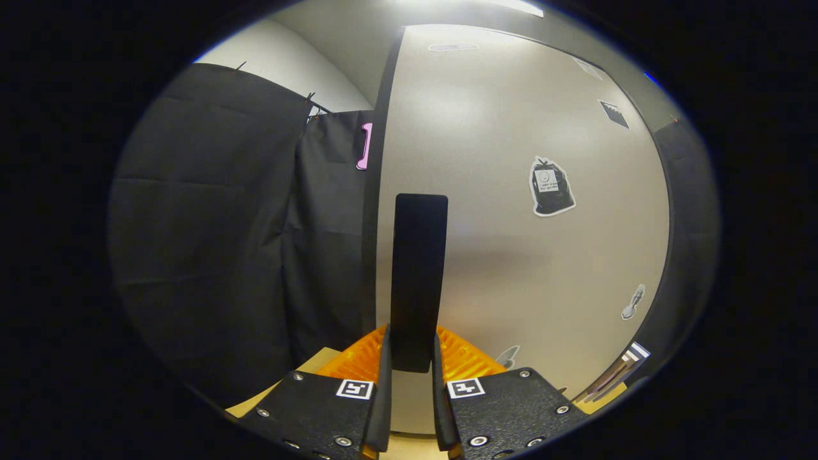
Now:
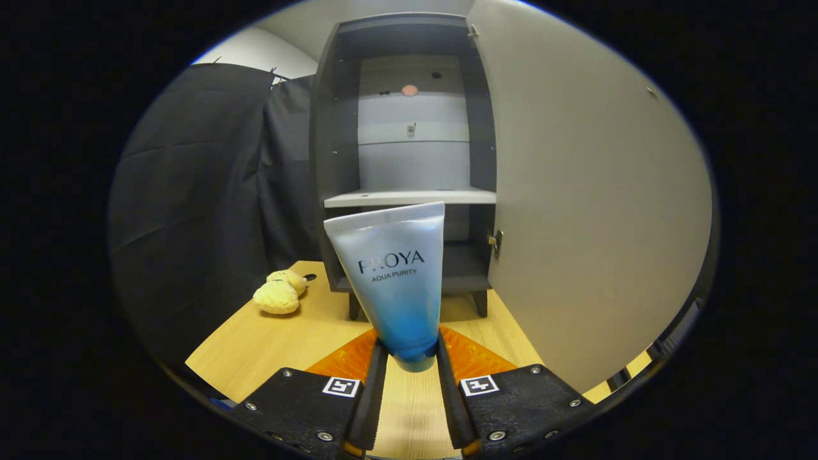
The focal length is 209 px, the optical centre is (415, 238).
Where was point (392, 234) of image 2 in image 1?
moved
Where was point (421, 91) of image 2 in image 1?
hidden
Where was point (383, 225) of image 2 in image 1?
moved
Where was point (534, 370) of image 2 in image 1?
on the gripper
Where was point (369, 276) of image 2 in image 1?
moved
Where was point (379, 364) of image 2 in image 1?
on the gripper
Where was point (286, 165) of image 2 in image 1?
[316, 227]
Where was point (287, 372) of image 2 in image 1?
on the gripper
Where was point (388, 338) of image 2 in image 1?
on the gripper
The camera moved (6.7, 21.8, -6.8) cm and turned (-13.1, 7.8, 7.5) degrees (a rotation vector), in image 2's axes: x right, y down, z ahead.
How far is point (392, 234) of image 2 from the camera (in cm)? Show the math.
Same point in image 1: it moved, so can't triangulate
Depth ~ 8.4 cm
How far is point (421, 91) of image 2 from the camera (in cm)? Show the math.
Same point in image 1: hidden, so can't triangulate
Depth ~ 51.5 cm
